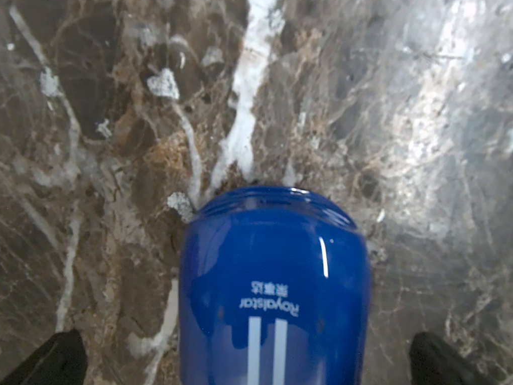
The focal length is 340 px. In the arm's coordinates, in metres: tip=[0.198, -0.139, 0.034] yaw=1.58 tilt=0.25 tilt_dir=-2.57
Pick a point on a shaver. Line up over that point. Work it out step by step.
Shaver: at (271, 310)
Where the gripper would land: (245, 346)
Gap right in the image ≈ 0.008 m
Gap up in the image ≈ 0.015 m
Image right, in the arm's axes = (cos(yaw), sin(yaw)) = (cos(1.58), sin(1.58)) = (-0.009, 1.000)
Image up, in the arm's axes = (-sin(yaw), cos(yaw)) = (-1.000, -0.009)
Move = gap right × image right + gap up × image up = 0.008 × (-0.009, 1.000) + 0.015 × (-1.000, -0.009) = (-0.015, 0.008) m
New position = tip + move = (0.198, -0.139) + (-0.015, 0.008) = (0.183, -0.131) m
Distance to move = √((-0.015)² + 0.008²) = 0.017 m
Lined up to begin with (within 0.02 m)? 0.017 < 0.02, so yes
